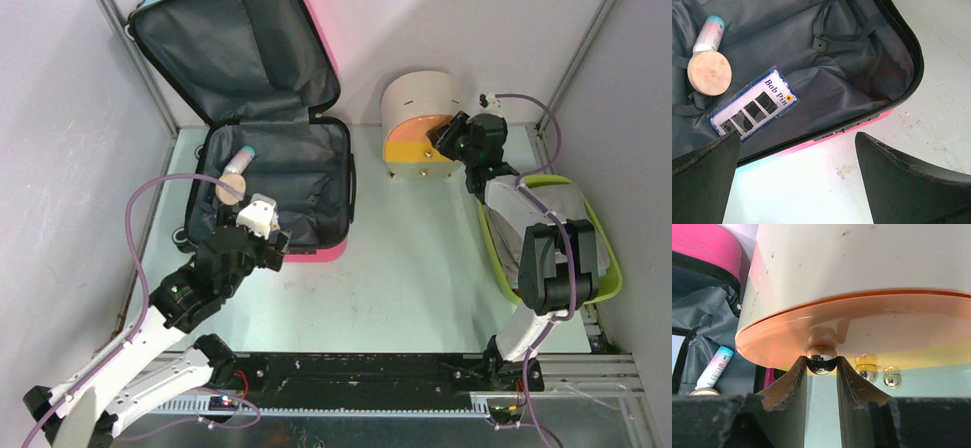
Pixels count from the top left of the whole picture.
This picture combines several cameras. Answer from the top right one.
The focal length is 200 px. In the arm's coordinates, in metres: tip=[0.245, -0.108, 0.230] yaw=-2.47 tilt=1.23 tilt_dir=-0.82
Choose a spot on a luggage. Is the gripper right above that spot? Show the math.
Luggage: at (861, 79)
Where the gripper would land: (824, 163)
Offset right in the image ≈ 0.076 m
Offset up in the image ≈ 0.145 m
Image right, in the arm's axes = (cos(yaw), sin(yaw)) = (cos(-2.47), sin(-2.47)) = (-0.783, -0.622)
Image up, in the arm's axes = (-sin(yaw), cos(yaw)) = (0.622, -0.783)
Move = offset right × image right + offset up × image up = 0.076 × (-0.783, -0.622) + 0.145 × (0.622, -0.783) = (0.031, -0.161) m
New position = tip + move = (0.245, -0.108) + (0.031, -0.161) = (0.276, -0.269) m
Length of the move = √(0.031² + (-0.161)²) = 0.164 m
Lined up (within 0.02 m)? 0.164 ≥ 0.02, so no
